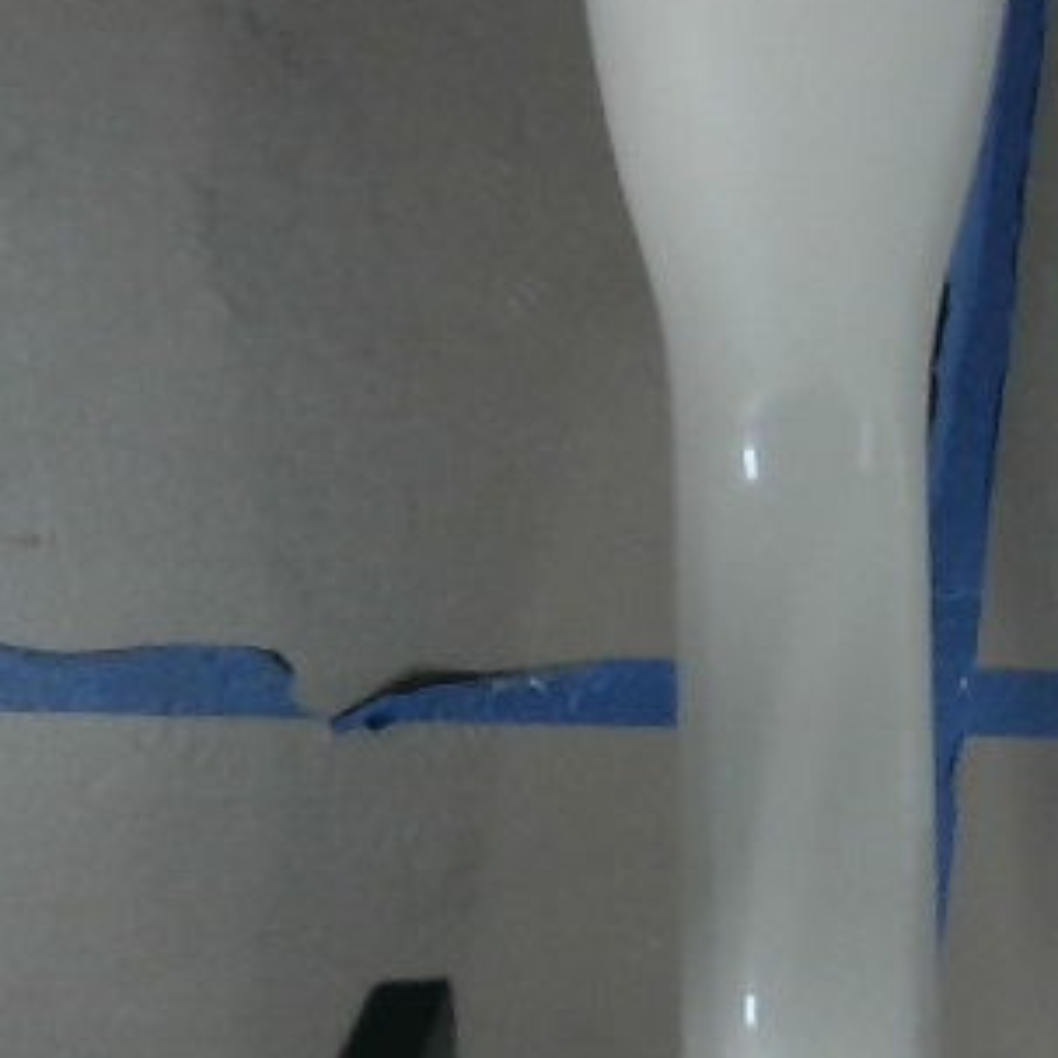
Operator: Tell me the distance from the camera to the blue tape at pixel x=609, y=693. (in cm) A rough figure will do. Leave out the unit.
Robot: 21
